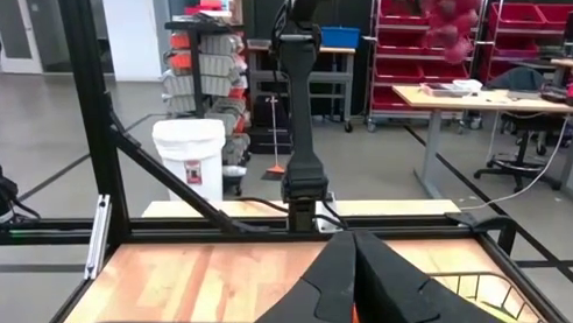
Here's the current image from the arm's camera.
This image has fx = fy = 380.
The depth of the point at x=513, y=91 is 283.1 centimetres.
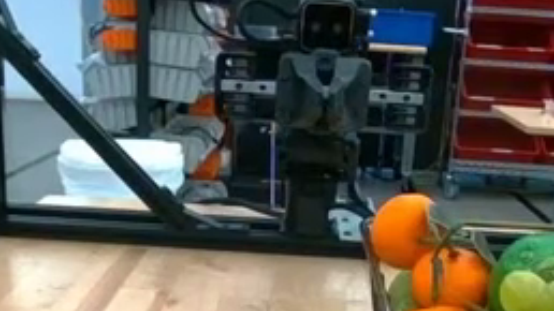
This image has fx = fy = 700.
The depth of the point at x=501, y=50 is 443.6 centimetres.
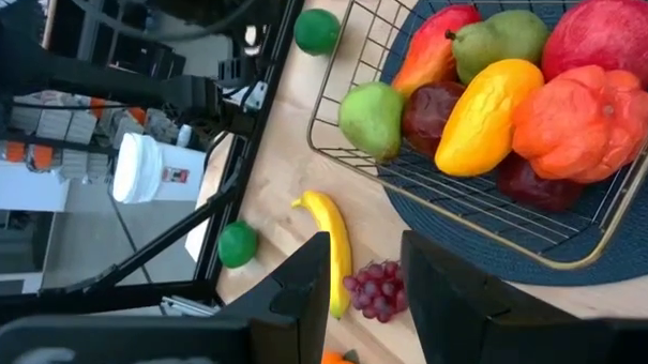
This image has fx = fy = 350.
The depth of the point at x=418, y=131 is 33.9 centimetres.
